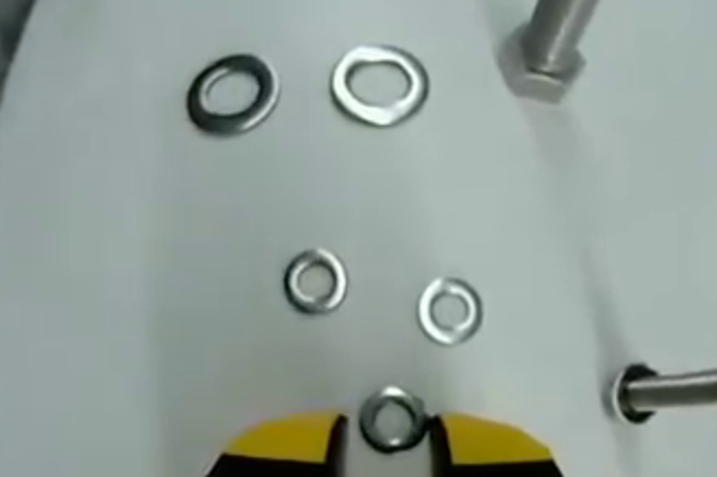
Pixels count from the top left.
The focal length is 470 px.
Left/right direction to push the large silver bolt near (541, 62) to the silver washer near (366, 55): left.
Carrying the small washer near (210, 121) to the large silver bolt means a horizontal move to the right in the frame.
